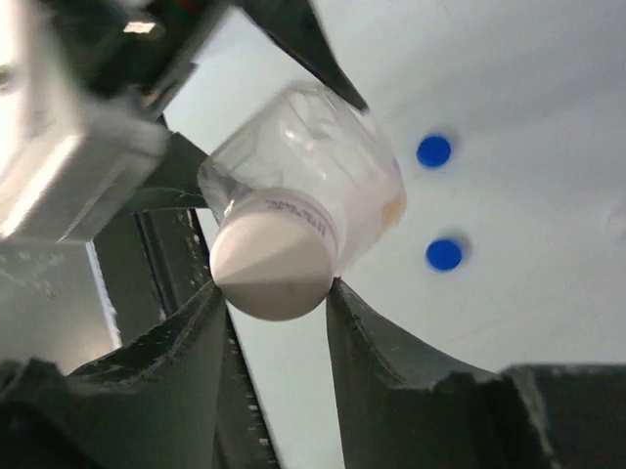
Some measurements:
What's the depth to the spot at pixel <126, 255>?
44.1cm

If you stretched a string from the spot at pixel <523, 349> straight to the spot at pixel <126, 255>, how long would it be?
39.7cm

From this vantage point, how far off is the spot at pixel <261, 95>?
44.1cm

